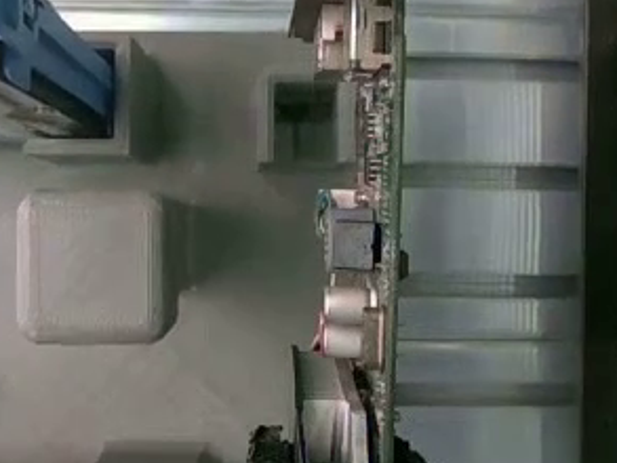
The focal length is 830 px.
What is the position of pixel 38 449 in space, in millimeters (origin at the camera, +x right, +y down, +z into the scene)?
(-96, 78, 294)

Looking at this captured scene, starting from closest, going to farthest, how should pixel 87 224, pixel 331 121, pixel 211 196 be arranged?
pixel 87 224, pixel 331 121, pixel 211 196

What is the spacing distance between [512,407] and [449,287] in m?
0.05

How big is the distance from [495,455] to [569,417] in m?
0.03

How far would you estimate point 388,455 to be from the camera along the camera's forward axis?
0.13 m

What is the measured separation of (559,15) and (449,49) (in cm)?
4.3

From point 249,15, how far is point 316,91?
0.185 ft

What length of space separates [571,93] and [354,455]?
0.706 feet

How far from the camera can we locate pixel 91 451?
295mm

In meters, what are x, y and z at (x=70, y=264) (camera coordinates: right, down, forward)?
(-0.044, 0.006, 0.154)

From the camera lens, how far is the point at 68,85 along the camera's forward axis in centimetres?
21.4

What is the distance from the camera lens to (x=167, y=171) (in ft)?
0.97

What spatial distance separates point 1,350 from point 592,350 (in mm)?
208

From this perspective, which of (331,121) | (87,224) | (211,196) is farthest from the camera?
(211,196)

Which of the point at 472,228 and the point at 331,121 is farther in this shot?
the point at 472,228

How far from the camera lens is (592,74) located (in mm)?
288

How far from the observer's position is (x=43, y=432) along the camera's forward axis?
0.29m

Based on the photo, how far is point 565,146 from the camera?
30.6cm

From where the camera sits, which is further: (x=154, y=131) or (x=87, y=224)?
(x=154, y=131)

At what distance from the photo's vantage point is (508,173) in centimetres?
30.6

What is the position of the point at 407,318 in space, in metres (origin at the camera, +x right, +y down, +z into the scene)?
(0.036, 0.032, 0.306)

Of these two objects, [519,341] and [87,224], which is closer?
[87,224]

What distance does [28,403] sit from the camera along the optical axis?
0.29 meters
